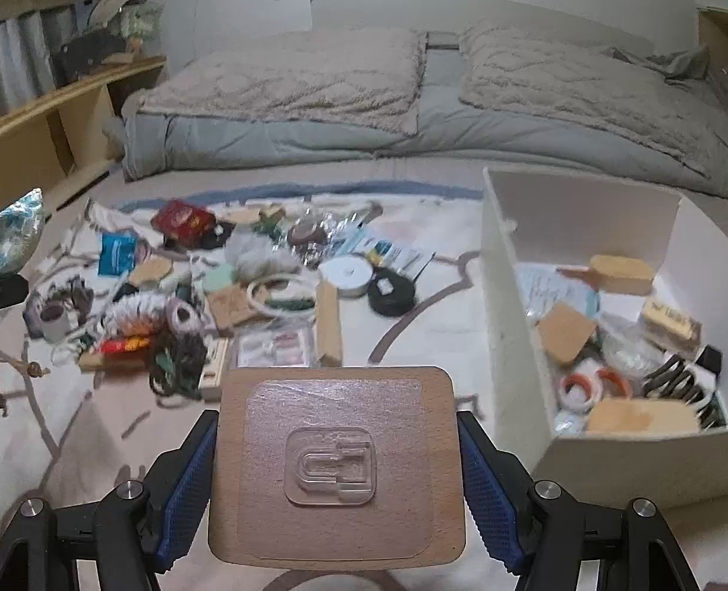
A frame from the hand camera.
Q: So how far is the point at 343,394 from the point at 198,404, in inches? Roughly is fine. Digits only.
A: 8
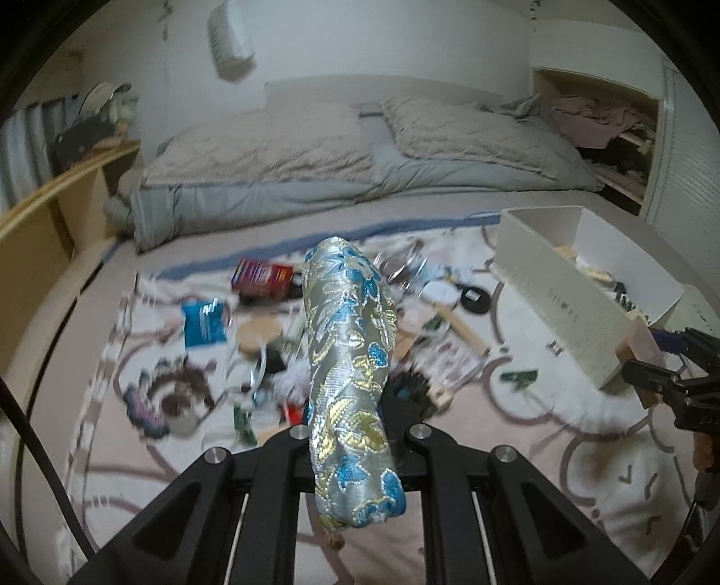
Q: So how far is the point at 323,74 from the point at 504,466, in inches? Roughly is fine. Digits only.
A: 47
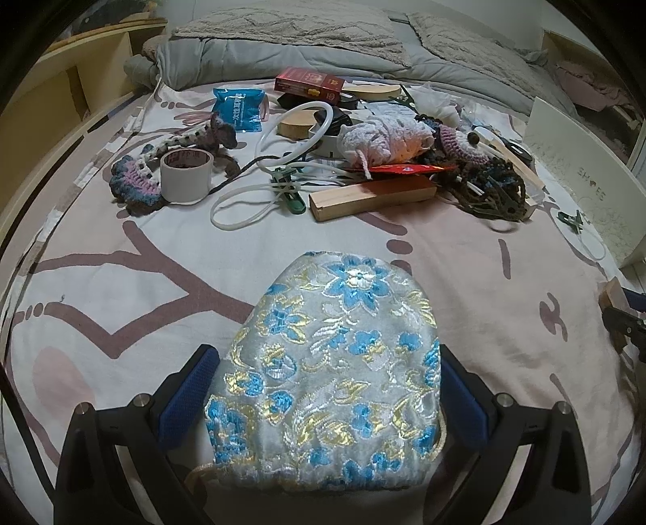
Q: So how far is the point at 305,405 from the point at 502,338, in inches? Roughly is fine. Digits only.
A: 4
